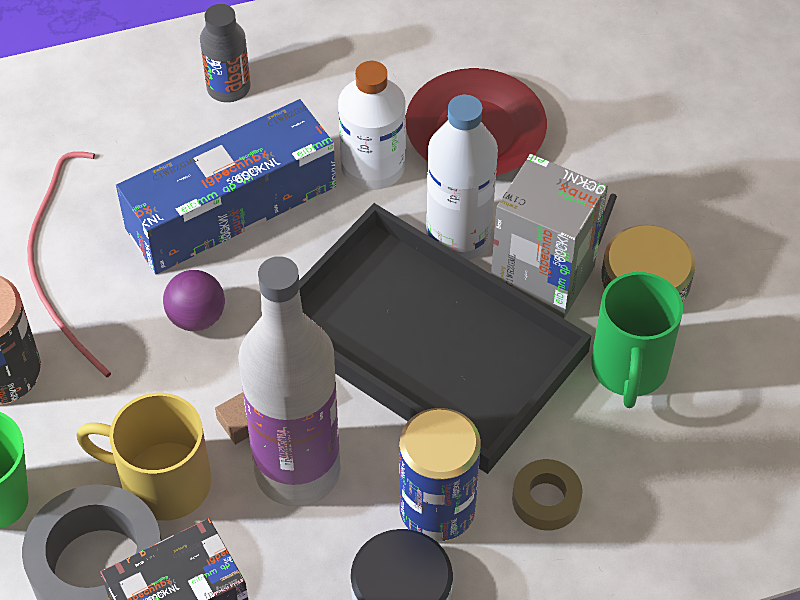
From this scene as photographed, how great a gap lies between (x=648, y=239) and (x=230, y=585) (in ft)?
1.85

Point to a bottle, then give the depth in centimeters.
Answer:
(290,393), 136.2 centimeters

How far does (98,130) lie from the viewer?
1753mm

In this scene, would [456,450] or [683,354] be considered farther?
[683,354]

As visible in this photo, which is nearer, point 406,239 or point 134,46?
point 406,239

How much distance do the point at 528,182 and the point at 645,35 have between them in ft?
1.15

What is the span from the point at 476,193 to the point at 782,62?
1.391 feet

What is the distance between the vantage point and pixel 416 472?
140.4 cm

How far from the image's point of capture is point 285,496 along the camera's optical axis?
150.4 cm

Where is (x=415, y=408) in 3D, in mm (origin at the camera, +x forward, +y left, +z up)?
(1541, -14, -96)

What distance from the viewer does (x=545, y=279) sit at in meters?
1.59

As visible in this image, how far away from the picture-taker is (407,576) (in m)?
1.44

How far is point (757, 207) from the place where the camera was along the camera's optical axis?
5.578ft

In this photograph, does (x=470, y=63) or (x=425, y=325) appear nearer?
(x=425, y=325)

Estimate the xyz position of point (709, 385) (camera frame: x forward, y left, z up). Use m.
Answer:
(1.587, -0.282, -0.078)

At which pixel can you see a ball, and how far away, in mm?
(193,300), 1575 mm

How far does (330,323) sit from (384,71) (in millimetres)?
239

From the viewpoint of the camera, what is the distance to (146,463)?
5.040 ft

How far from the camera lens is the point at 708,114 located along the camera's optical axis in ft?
5.79
